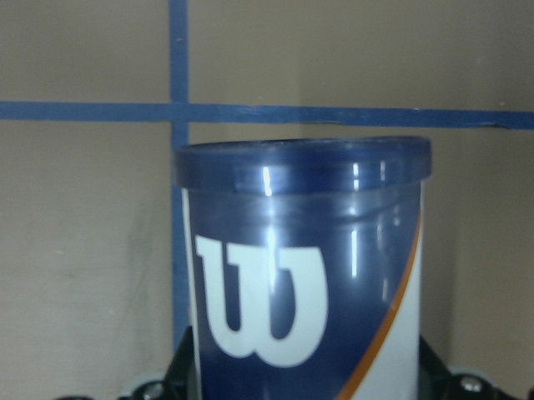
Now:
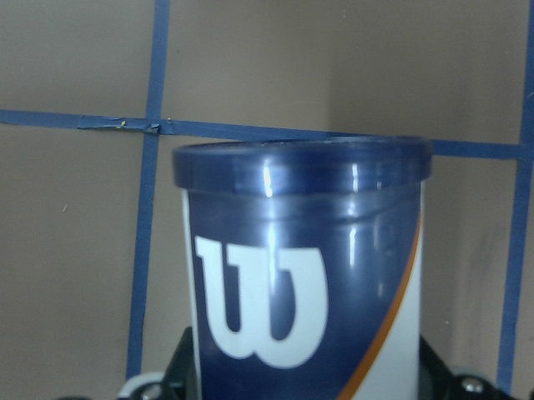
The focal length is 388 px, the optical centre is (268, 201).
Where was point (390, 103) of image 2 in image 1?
[19, 60]
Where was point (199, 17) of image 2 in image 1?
out of view
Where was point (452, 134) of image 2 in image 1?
[95, 93]
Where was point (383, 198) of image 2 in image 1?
moved
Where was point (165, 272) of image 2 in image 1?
out of view
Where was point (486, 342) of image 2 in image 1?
[157, 330]
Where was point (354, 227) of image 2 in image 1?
moved
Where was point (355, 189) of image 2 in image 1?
moved
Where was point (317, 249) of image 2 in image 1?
moved
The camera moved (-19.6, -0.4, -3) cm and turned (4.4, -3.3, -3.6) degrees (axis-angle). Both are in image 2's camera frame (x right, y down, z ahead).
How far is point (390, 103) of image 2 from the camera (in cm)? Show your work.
Match in image 1: (19, 60)
Lens distortion: small
Without the rotation = (19, 60) rotated by (-4.4, 3.3, 3.6) degrees = (63, 83)
Shift in x = 63 − 390 = -327 px
Pixels from centre = 63 − 268 = -205 px
Depth = (focal length × move right − pixels from centre × move ahead) / shift = (388 × (-19.6) − (-205) × (-3)) / (-327) = (-7604.8 − 615) / (-327) = -8219.8 / (-327) = 25.1 cm
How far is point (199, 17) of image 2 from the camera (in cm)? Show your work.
Match in image 1: out of view, so can't triangulate
Depth by eye ≈ 25.6 cm
